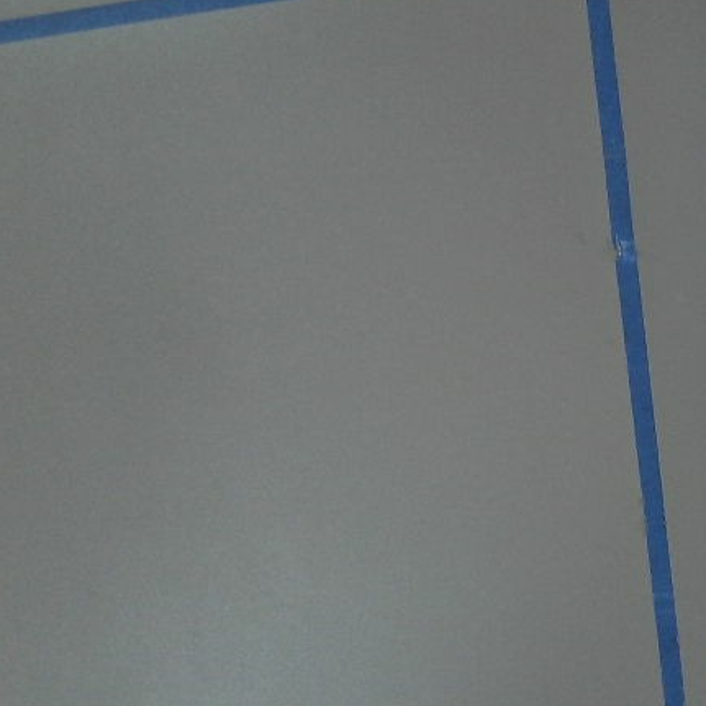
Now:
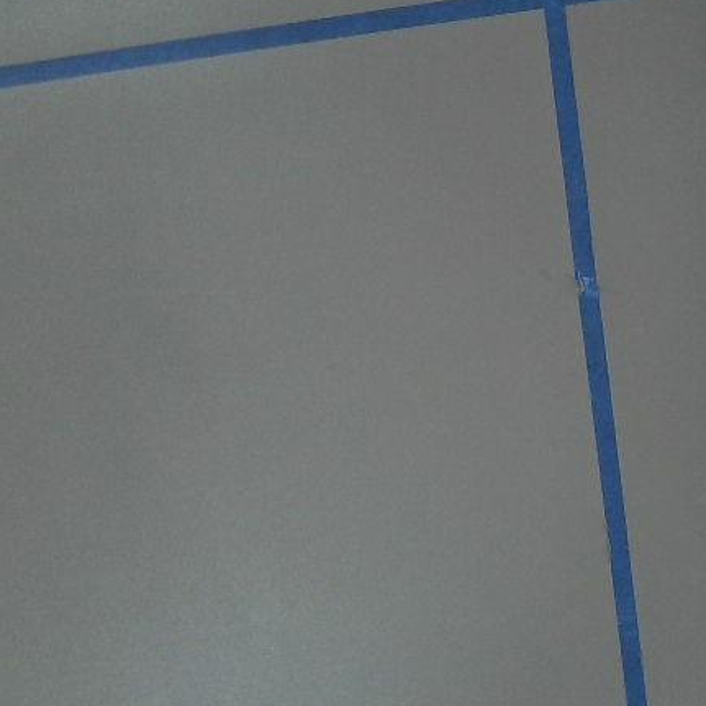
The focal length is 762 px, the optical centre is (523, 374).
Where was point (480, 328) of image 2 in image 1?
[513, 294]
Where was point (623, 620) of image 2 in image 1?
[659, 596]
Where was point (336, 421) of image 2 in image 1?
[364, 391]
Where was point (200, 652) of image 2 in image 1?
[225, 628]
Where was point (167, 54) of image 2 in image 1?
[187, 7]
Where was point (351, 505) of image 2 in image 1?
[379, 478]
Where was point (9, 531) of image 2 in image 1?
[27, 504]
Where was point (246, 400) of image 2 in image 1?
[270, 369]
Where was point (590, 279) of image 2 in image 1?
[628, 243]
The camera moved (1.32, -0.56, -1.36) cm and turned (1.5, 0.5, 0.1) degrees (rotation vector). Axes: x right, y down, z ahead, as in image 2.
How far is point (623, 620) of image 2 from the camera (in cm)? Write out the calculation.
In image 1: (659, 596)
Lens distortion: small
Without the rotation = (659, 596) rotated by (-1.5, -0.5, -0.1) degrees = (654, 617)
Shift in x = 654 - 623 = 31 px
Pixels from centre = 654 - 523 = 131 px
Depth = (focal length · move right - pixels from centre · move ahead) / shift = (762 · 1.32 - 131 · (-1.36)) / 31 = (1005.84 - (-178.16)) / 31 = 1184 / 31 = 38.2 cm
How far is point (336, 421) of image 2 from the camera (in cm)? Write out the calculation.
In image 1: (364, 391)
Lens distortion: small
Without the rotation = (364, 391) rotated by (-1.5, -0.5, -0.1) degrees = (357, 411)
Shift in x = 357 - 336 = 21 px
Pixels from centre = 357 - 523 = -166 px
Depth = (focal length · move right - pixels from centre · move ahead) / shift = (762 · 1.32 - (-166) · (-1.36)) / 21 = (1005.84 - 225.76) / 21 = 780.08 / 21 = 37.1 cm
